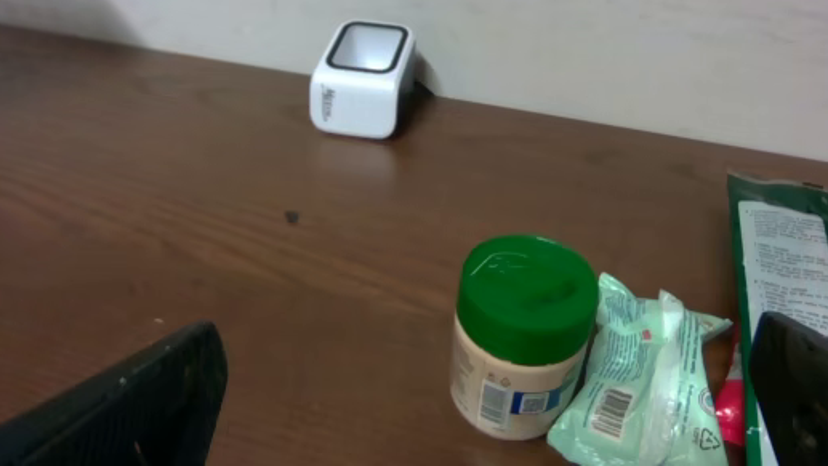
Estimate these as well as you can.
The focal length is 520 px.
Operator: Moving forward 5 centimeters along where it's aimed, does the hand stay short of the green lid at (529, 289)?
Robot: yes
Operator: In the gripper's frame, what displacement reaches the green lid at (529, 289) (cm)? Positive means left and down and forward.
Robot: [-2.1, 7.3, 12.1]
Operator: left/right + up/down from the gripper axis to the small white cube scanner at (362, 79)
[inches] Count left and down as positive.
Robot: [4.6, 2.1]
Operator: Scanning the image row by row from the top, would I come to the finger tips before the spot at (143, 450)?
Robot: yes
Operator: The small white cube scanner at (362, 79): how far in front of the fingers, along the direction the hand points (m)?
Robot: 0.424
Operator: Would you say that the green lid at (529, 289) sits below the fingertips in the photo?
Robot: no
